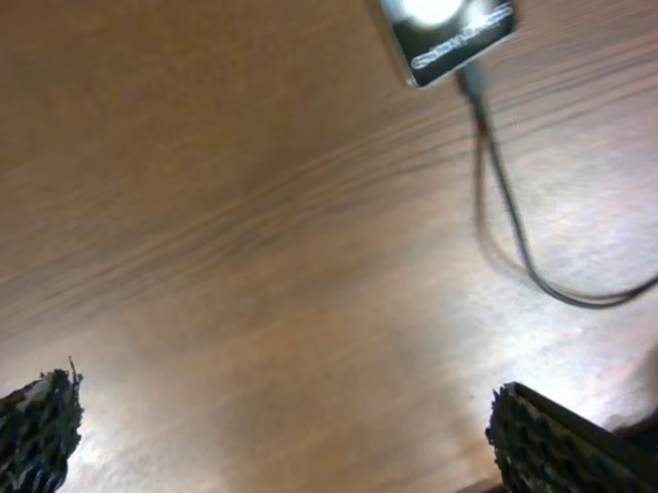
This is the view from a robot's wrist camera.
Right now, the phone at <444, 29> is 22.6 centimetres from the gripper tips.
